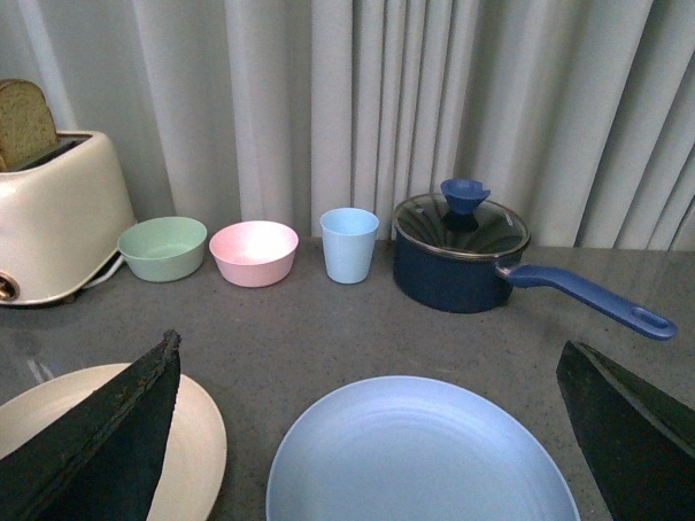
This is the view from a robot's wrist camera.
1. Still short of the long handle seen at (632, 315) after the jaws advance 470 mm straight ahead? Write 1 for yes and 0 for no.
0
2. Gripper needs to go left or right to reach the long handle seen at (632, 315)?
right
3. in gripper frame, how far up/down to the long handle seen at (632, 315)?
186 mm down
